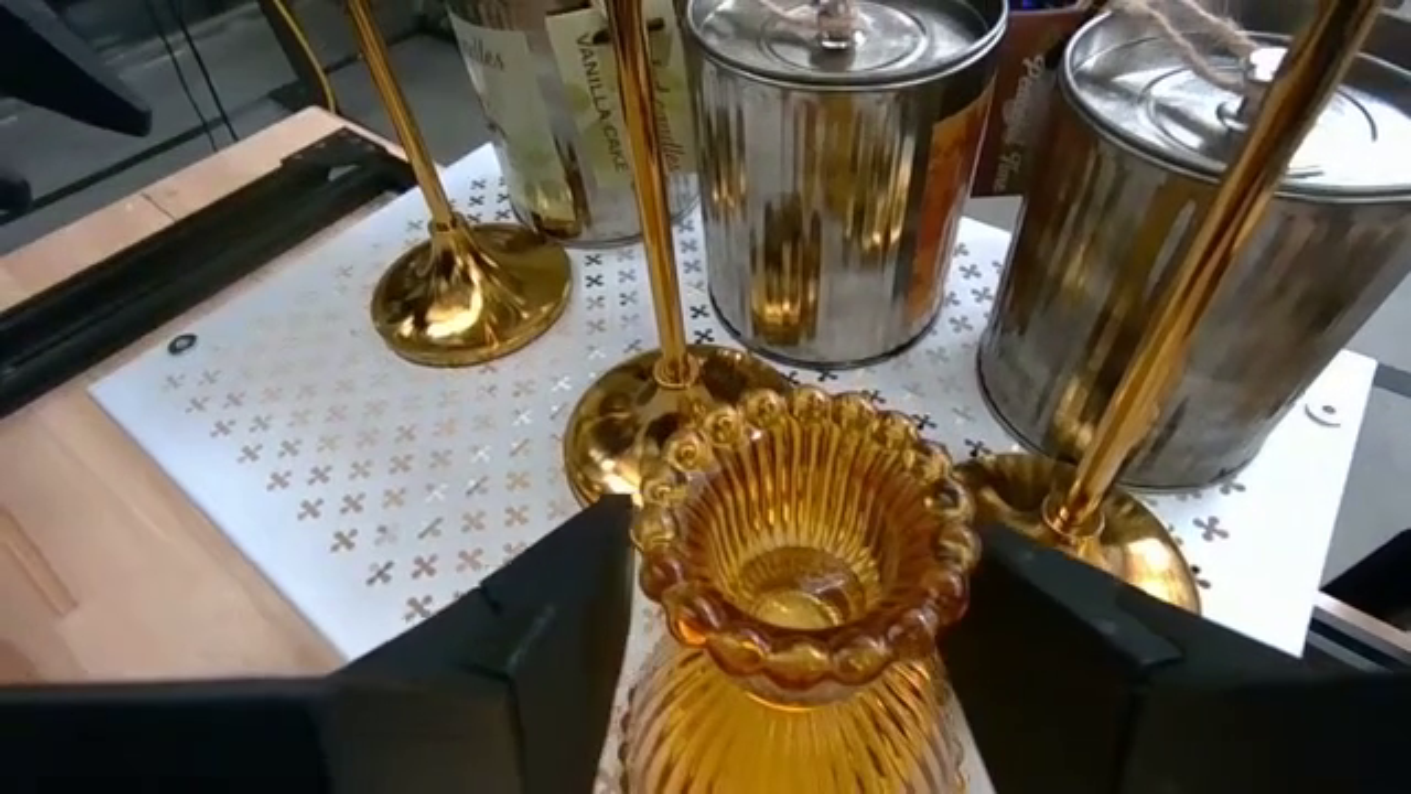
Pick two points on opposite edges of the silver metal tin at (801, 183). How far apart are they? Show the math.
True span ~ 6.9 cm
Edges: (702, 183), (968, 183)
Span in the image = 968 - 702 = 266 px
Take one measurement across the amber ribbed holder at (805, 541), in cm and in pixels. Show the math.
True span ~ 3.6 cm
Edges: (642, 587), (966, 601)
Span in the image = sqrt((966 - 642)**2 + (601 - 587)**2) = 324 px
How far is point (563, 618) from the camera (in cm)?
7.0
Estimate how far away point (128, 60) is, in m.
2.780
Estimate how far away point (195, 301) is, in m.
0.493
